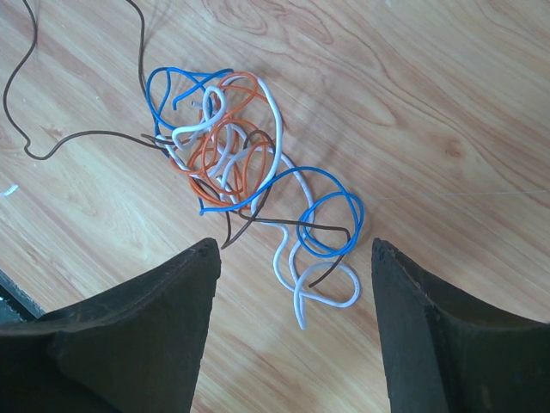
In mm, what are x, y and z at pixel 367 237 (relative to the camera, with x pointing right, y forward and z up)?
(53, 207, -18)

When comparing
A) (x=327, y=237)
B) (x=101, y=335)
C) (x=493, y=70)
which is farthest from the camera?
(x=327, y=237)

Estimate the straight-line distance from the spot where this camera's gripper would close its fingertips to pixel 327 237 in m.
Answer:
0.074

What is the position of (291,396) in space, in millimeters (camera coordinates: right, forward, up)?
(13, 278, -143)

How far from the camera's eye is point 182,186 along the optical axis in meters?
0.260

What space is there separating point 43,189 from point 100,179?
75mm

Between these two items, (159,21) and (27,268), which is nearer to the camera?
(159,21)

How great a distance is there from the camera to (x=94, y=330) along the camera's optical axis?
68 millimetres

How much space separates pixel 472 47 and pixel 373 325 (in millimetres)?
162

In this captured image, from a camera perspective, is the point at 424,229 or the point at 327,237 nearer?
the point at 424,229

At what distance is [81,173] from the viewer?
305 millimetres

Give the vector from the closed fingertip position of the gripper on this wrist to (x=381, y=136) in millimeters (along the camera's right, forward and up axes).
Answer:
(48, 36, 53)

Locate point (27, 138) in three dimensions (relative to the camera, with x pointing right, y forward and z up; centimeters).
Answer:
(-20.5, 32.1, 5.7)

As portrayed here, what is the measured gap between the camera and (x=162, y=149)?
0.235 metres

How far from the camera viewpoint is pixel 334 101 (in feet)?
0.628

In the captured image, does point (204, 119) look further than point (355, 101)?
Yes

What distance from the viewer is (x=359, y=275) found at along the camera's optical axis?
0.218 meters

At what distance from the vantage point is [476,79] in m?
0.158

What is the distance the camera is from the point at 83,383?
6.5 centimetres

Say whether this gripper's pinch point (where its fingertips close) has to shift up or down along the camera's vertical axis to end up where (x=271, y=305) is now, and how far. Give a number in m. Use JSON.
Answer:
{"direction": "down", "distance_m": 0.051}

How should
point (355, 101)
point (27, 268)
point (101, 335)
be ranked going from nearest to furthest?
point (101, 335)
point (355, 101)
point (27, 268)

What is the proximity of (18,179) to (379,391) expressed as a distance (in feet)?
1.150

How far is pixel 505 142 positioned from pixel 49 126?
32.0 centimetres

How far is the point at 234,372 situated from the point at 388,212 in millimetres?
190

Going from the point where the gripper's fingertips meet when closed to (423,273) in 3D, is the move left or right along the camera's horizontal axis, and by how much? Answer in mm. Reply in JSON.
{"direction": "right", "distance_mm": 35}

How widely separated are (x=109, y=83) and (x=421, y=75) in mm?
205

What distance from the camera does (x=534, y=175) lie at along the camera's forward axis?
0.158 meters
